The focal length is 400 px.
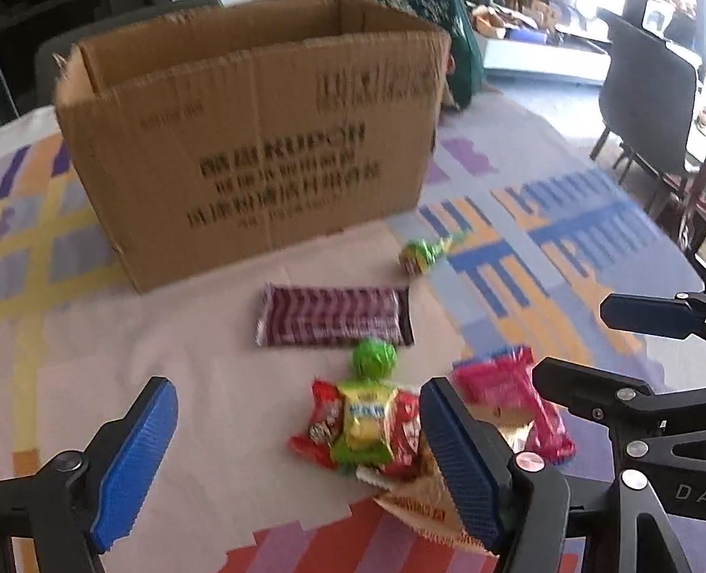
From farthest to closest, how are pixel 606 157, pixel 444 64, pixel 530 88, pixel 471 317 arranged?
pixel 530 88, pixel 606 157, pixel 471 317, pixel 444 64

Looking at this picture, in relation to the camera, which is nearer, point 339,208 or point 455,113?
point 339,208

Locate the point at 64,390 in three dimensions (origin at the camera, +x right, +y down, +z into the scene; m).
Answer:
(-0.181, 0.069, 0.198)

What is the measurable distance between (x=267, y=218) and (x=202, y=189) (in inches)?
2.08

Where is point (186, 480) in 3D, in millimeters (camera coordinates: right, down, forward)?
(-85, 104, 178)

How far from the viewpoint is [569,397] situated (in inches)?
4.96

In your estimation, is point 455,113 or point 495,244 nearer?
point 495,244

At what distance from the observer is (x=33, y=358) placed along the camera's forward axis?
0.208 metres

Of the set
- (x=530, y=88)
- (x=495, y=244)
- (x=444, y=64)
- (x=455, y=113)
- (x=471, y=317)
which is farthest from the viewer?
(x=530, y=88)

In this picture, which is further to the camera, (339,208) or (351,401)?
(339,208)

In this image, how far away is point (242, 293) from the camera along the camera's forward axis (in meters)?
0.257

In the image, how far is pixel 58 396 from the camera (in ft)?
0.640

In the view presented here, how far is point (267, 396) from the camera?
0.214m

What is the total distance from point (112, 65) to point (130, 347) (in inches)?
8.60

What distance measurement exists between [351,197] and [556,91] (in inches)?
113.45

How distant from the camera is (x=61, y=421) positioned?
185 mm

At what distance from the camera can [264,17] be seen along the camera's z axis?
26.5 cm

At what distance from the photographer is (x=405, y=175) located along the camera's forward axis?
0.281 metres

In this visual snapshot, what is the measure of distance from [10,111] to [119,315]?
1514 mm

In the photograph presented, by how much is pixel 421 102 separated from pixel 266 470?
235 millimetres

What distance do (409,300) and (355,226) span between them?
0.082 m

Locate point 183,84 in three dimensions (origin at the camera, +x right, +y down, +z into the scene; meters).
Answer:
(-0.077, -0.096, 0.157)

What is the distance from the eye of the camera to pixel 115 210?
0.189 meters
